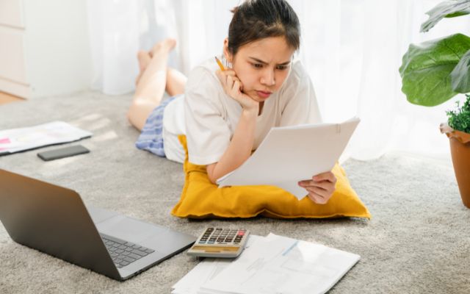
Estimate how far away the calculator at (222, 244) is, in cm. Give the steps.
Edge pixels: (187, 253), (249, 232)
True size across the view ≈ 15.0 cm
Size in pixels = √((249 − 187)² + (253 − 232)²) = 65 px
Focal length ≈ 630 px
Depth = focal length × true size / size in pixels = 630 × 15.0 / 65 = 145.4 cm
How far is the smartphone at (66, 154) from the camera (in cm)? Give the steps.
Edge pixels: (38, 157), (86, 148)
True size across the view ≈ 17.6 cm
Size in pixels = √((86 − 38)² + (157 − 148)²) = 49 px
Depth = focal length × true size / size in pixels = 630 × 17.6 / 49 = 226.3 cm
